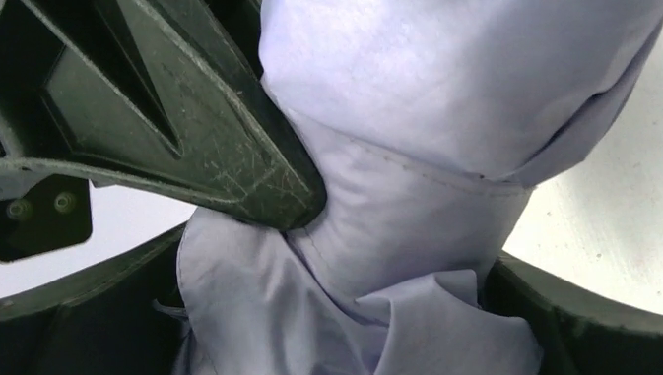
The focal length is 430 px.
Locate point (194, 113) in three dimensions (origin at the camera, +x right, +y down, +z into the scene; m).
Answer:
(-0.028, -0.015, 0.088)

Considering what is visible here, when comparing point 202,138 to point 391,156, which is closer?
point 391,156

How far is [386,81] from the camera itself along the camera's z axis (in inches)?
2.38

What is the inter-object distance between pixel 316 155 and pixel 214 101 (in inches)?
0.93

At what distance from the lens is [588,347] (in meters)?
0.061

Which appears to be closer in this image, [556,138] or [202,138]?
[556,138]

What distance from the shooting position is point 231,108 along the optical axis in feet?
0.269

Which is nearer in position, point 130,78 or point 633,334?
point 633,334

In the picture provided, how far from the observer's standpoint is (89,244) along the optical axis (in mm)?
589

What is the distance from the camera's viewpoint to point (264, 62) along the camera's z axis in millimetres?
75

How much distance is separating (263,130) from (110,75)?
0.039 m

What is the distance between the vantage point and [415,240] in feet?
0.249

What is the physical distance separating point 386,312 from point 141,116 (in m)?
0.066

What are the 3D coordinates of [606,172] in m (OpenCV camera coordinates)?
(0.169, -0.009, 0.256)

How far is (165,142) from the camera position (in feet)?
0.308

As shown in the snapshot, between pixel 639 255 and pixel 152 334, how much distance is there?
26.9cm

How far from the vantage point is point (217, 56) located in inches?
3.25
